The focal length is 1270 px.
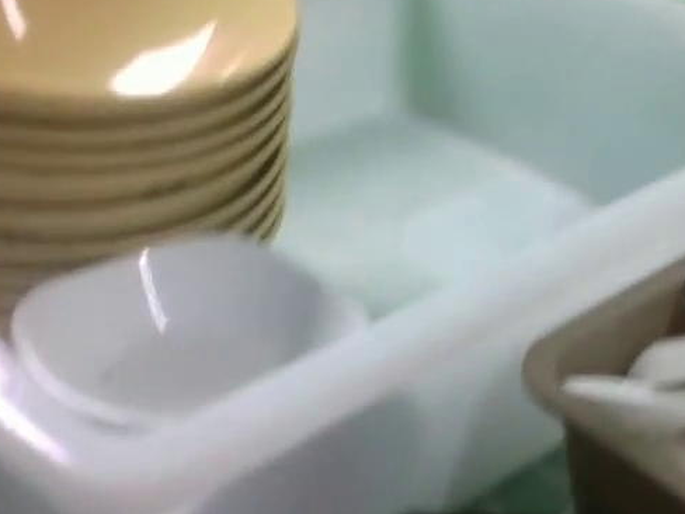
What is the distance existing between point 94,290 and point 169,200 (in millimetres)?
49

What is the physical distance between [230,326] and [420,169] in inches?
13.78

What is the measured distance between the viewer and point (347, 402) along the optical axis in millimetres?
435

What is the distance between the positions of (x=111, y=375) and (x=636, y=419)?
214mm

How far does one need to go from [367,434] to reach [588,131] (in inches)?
15.67

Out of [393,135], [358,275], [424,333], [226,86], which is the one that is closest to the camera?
[424,333]

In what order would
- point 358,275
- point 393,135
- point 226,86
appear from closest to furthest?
point 226,86 → point 358,275 → point 393,135

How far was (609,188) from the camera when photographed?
2.723ft

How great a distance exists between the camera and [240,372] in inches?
20.51

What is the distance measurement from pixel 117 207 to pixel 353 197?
0.304m

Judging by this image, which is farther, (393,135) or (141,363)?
(393,135)

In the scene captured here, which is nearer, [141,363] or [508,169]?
[141,363]

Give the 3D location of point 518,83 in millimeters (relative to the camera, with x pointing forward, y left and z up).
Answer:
(866, -120, 119)

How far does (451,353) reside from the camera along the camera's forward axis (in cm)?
46.6

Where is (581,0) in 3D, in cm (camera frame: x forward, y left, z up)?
(80.2, -15.2, 16.4)

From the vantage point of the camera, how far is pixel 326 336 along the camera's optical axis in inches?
20.19

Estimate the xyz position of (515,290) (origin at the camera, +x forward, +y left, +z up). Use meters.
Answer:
(0.483, -0.066, -0.013)

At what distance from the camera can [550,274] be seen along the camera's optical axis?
1.622 ft

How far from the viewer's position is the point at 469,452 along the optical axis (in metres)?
0.560

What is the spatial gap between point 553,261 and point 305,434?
13.2 cm

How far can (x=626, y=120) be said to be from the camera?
0.803m

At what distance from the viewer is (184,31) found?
25.57 inches

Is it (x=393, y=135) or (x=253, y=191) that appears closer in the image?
(x=253, y=191)
